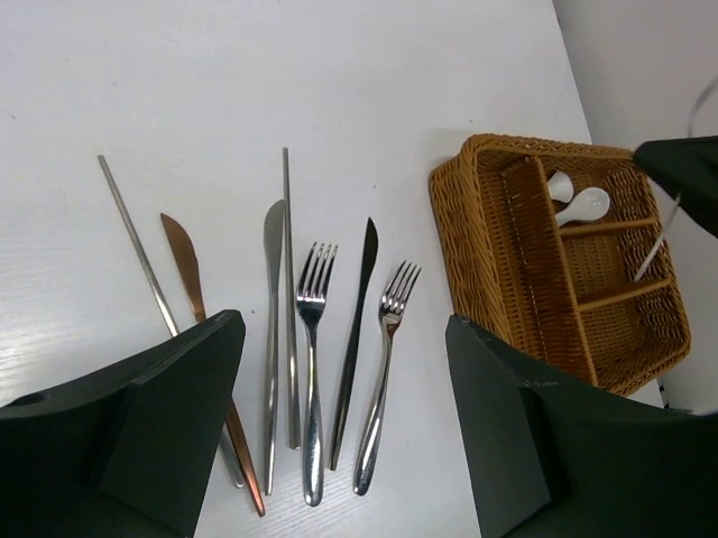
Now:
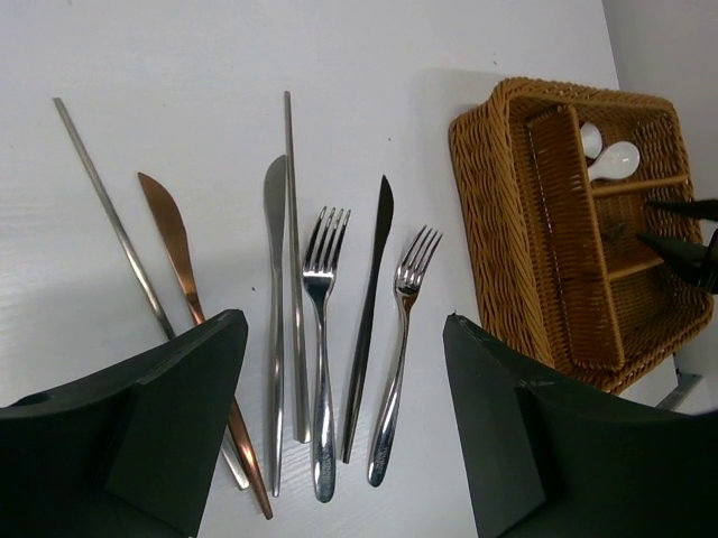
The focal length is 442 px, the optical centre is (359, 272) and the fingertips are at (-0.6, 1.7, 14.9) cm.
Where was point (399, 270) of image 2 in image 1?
[384, 299]
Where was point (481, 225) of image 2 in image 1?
[458, 261]
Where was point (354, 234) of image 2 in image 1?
[342, 268]
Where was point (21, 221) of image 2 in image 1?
[67, 251]
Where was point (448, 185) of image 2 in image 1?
[428, 226]
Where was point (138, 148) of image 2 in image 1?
[162, 193]
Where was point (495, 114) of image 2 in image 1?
[464, 165]
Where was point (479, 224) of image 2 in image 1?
[456, 260]
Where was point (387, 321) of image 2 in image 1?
[372, 344]
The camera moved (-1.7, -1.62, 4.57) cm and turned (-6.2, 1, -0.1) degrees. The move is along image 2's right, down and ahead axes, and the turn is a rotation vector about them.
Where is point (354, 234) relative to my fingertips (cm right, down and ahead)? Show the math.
Match in image 1: (342, 268)
Lens distortion: small
With the camera's turn undone = (342, 268) rotated by (6.2, -1, 0.1) degrees = (334, 220)
Shift in x = 334 − 354 = -20 px
Pixels from centre = 334 − 359 = -25 px
Depth = (focal length × move right − pixels from centre × move ahead) ÷ shift = (442 × (-1.7) − (-25) × 4.57) ÷ (-20) = (-751.4 − (-114.25)) ÷ (-20) = -637.15 ÷ (-20) = 31.9 cm
Right of the camera = (x − centre x) × depth ÷ focal length = (354 − 359) × 31.9 ÷ 442 = -0.4 cm
Down from the camera = (y − centre y) × depth ÷ focal length = (234 − 272) × 31.9 ÷ 442 = -2.7 cm
From the fingertips = (right, down, depth) − fingertips = (-0.4, -2.7, 31.9) − (-0.6, 1.7, 14.9) = (0.2, -4.4, 17.0) cm
Is that point where the fingertips would close? no
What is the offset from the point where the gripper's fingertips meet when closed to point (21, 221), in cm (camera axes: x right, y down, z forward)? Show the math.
Match in image 1: (67, 251)
Lens distortion: small
With the camera's turn undone = (67, 251) rotated by (6.2, -1, 0.1) degrees = (52, 202)
Shift in x = 52 − 21 = 31 px
Pixels from centre = 52 − 359 = -307 px
Depth = (focal length × move right − pixels from centre × move ahead) ÷ shift = (442 × (-1.7) − (-307) × 4.57) ÷ 31 = (-751.4 − (-1402.99)) ÷ 31 = 651.59 ÷ 31 = 21.0 cm
Right of the camera ≈ -16.3 cm
Down from the camera ≈ -2.5 cm
From the fingertips = (right, down, depth) − fingertips = (-16.3, -2.5, 21.0) − (-0.6, 1.7, 14.9) = (-15.7, -4.2, 6.1) cm
Is that point where the fingertips would close? no
